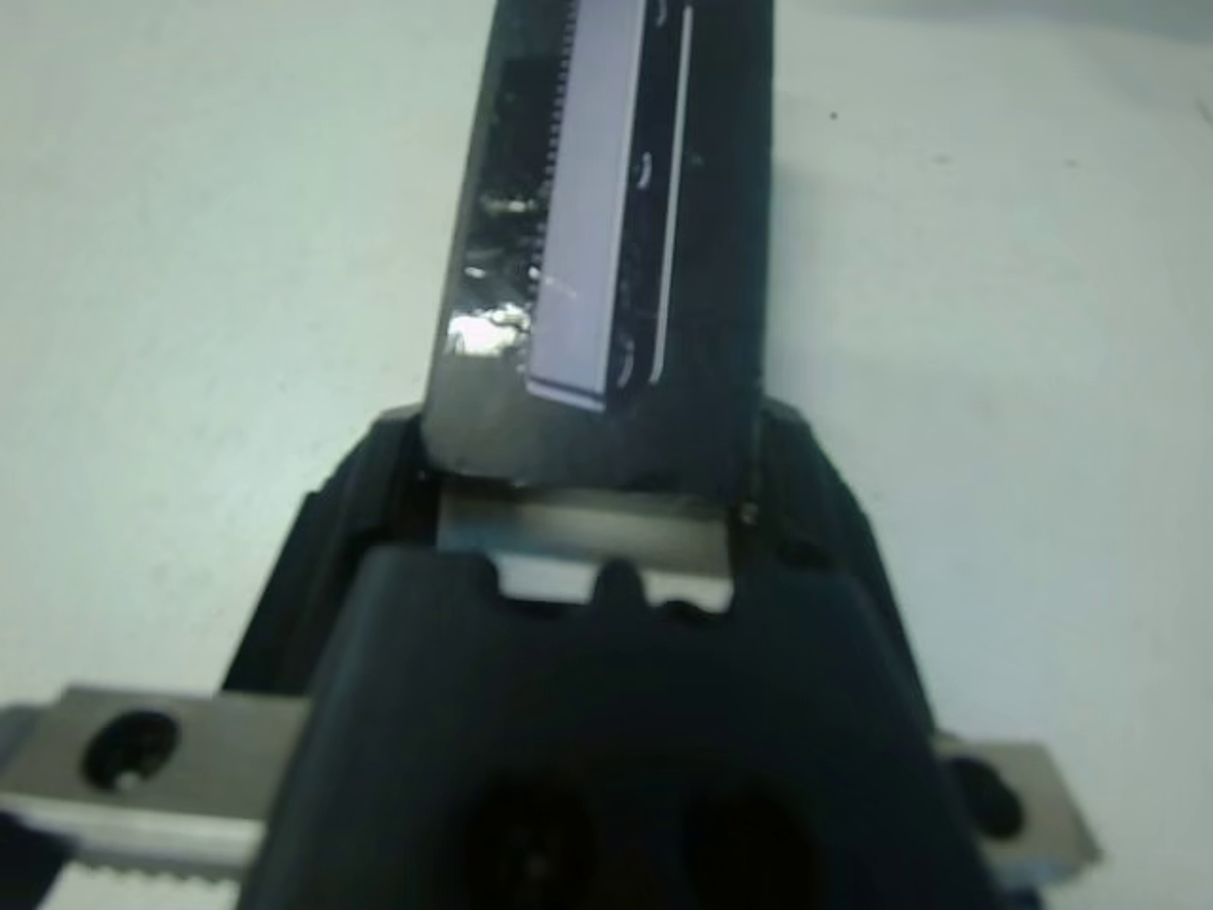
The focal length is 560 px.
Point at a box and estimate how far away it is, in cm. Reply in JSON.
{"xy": [599, 342], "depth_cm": 9.4}
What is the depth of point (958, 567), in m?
0.101
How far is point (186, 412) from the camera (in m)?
0.112
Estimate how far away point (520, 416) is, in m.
0.092
